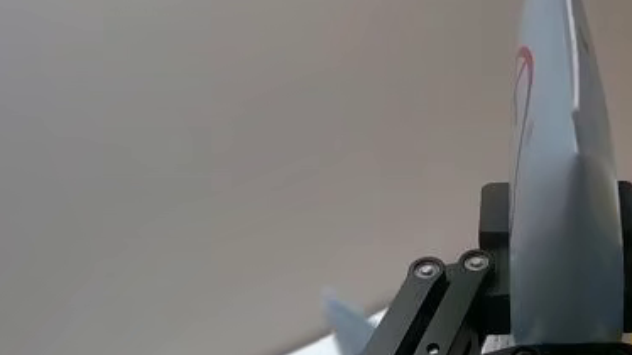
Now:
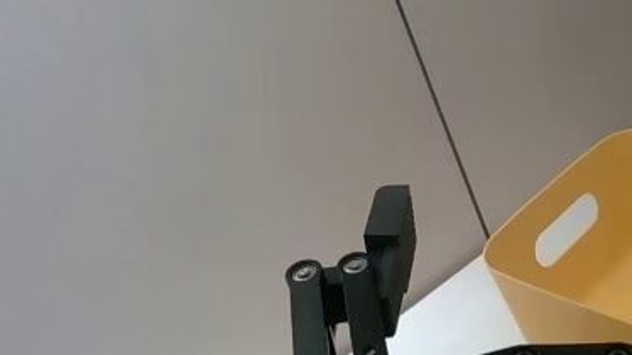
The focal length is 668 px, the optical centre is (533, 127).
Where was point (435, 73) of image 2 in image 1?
out of view
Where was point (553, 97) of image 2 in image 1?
out of view
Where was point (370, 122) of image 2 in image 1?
out of view
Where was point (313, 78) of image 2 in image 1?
out of view
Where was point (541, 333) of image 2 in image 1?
out of view
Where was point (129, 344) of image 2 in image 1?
[482, 129]
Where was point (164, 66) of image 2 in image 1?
out of view
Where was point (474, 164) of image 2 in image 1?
out of view
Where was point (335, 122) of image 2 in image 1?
out of view
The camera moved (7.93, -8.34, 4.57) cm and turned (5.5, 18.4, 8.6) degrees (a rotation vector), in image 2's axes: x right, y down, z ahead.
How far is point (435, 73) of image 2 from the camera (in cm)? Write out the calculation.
Same point in image 1: out of view, so can't triangulate
Estimated depth ≈ 62.4 cm
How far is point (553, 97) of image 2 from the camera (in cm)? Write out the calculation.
Same point in image 1: out of view, so can't triangulate
Estimated depth ≈ 74.7 cm
